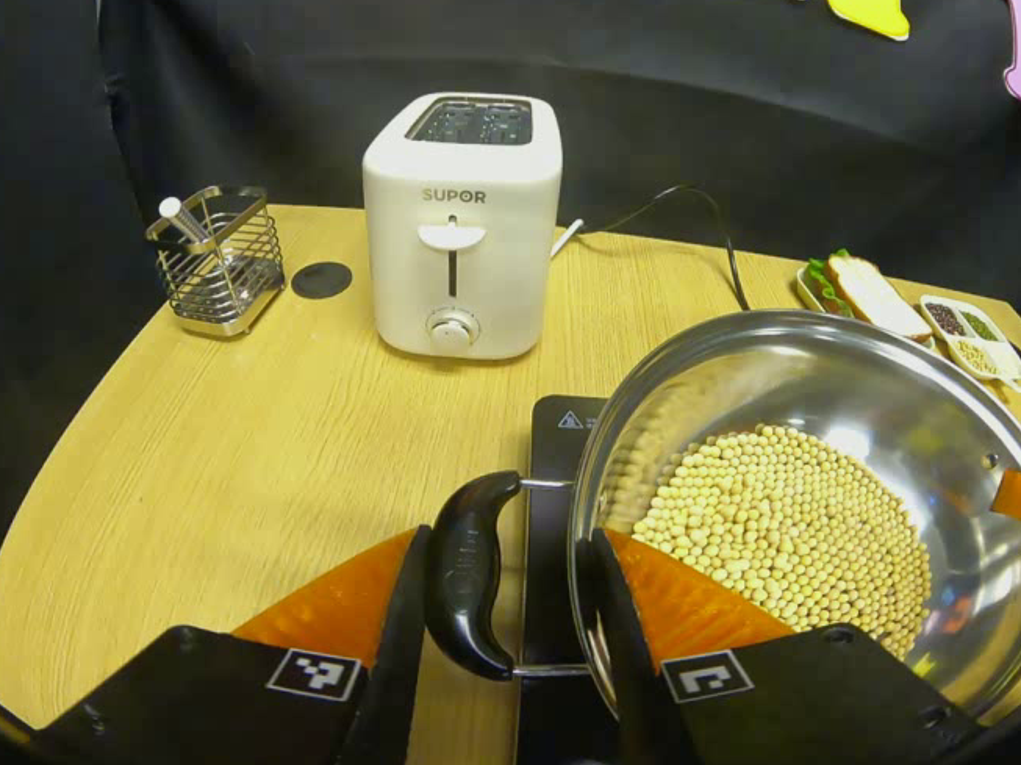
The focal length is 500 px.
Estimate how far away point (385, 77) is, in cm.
46.4
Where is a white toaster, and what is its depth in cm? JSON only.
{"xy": [463, 163], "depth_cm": 24.7}
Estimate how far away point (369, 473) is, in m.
0.264
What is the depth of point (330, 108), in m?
0.484
